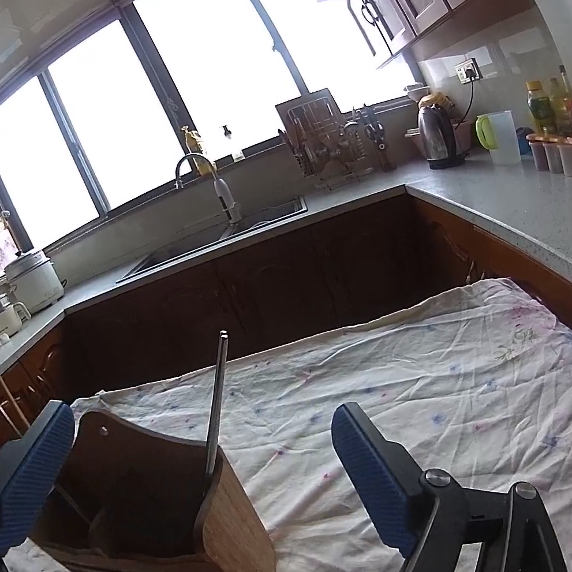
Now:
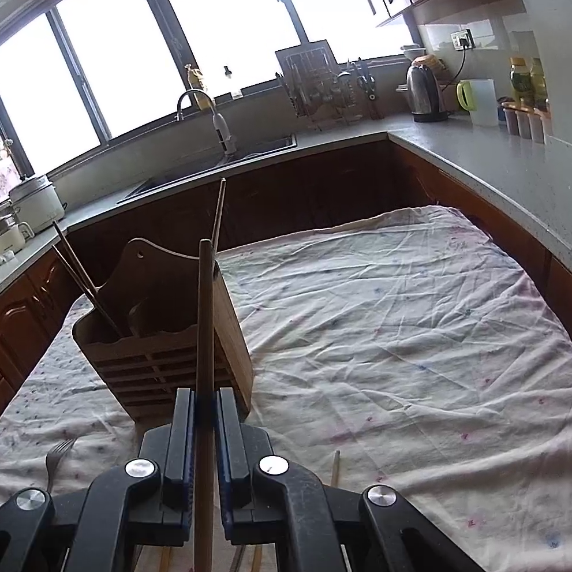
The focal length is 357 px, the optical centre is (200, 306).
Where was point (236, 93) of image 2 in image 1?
[238, 155]
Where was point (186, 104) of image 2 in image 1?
[185, 169]
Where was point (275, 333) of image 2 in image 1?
[305, 496]
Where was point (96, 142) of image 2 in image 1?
[95, 214]
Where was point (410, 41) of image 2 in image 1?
[412, 81]
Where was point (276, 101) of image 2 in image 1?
[280, 160]
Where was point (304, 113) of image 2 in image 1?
[311, 171]
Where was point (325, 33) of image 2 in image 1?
[325, 82]
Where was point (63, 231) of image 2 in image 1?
[60, 313]
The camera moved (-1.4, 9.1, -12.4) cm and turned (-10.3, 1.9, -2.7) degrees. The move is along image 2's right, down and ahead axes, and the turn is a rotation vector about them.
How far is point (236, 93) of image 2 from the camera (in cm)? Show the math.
In image 1: (238, 155)
Lens distortion: too large to triangulate
Estimated depth ≈ 159.8 cm
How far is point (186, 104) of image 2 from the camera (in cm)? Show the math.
In image 1: (185, 169)
Lens distortion: too large to triangulate
Estimated depth ≈ 169.5 cm
